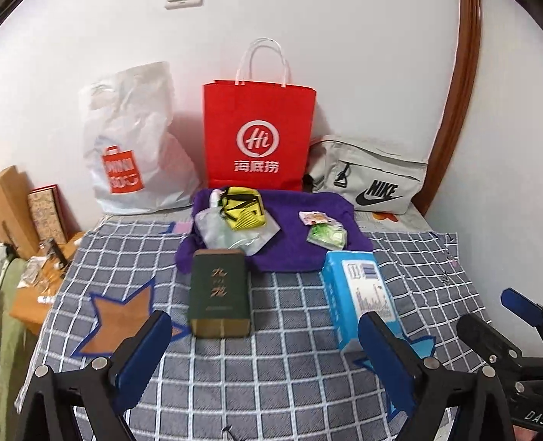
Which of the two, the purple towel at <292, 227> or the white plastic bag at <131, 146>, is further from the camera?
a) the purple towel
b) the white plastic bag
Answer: a)
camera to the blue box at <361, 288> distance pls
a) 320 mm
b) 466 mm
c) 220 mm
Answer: a)
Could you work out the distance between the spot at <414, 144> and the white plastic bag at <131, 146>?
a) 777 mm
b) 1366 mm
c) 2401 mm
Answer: a)
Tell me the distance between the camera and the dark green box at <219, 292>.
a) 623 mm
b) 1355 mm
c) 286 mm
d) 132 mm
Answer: c)
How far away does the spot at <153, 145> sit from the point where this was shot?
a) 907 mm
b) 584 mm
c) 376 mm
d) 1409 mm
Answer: c)
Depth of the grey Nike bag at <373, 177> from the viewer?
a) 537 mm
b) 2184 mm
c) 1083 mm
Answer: a)
